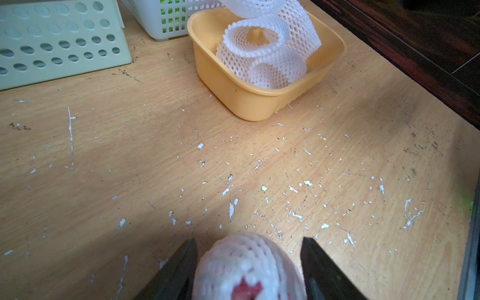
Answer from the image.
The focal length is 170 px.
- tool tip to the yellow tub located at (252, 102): 0.15 meters.
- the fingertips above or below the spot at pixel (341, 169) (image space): Below.
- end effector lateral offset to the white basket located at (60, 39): 0.19 meters to the left.
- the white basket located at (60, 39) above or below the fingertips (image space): Above.
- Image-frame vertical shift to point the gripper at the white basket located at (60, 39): Up.
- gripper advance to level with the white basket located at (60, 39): 0.14 meters.
